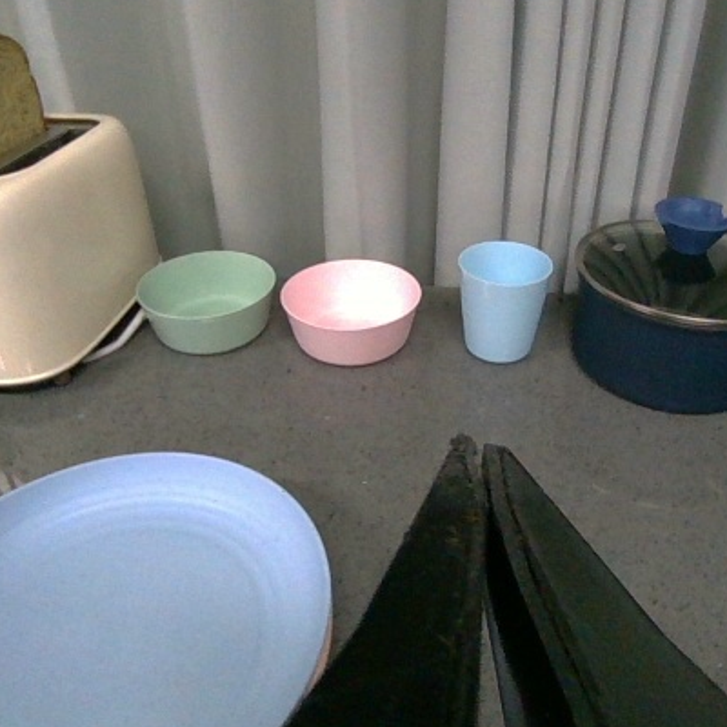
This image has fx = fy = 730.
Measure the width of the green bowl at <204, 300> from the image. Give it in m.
About 0.109 m, judging by the image.
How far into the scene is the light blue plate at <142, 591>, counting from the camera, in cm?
It's about 38.8 cm away.
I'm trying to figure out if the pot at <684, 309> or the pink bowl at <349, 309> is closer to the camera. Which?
The pot is closest.
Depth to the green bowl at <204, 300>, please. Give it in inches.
Approximately 26.1 in.
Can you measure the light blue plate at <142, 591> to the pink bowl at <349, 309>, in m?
I'd say 0.315 m.
